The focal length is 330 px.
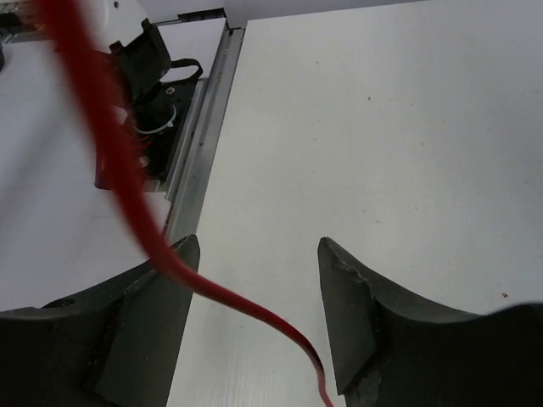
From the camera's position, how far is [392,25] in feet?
1.802

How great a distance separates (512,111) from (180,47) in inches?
21.32

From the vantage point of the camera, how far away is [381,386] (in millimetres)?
72

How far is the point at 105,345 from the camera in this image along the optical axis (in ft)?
0.208

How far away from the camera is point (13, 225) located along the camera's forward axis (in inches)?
17.21

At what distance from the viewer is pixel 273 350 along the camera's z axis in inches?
11.76

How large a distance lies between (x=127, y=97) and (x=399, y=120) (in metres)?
0.341

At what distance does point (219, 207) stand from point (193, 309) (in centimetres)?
12.2

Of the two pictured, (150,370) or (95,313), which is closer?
(95,313)

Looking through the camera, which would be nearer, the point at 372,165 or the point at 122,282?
the point at 122,282

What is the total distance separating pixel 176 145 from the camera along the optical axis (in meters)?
0.467

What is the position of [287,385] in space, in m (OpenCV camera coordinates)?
(0.013, 0.151, 0.281)

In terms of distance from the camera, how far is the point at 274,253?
13.85 inches

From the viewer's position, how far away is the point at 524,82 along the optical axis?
429 mm

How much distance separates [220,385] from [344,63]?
0.469 m

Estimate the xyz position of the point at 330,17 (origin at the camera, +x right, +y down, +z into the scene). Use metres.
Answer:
(0.105, -0.344, 0.591)

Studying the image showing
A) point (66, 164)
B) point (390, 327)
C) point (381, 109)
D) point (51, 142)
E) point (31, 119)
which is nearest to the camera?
point (390, 327)

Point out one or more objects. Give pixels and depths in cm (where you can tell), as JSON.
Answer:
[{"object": "metal rail", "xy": [199, 161], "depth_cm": 45.3}, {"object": "cord", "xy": [246, 306]}]
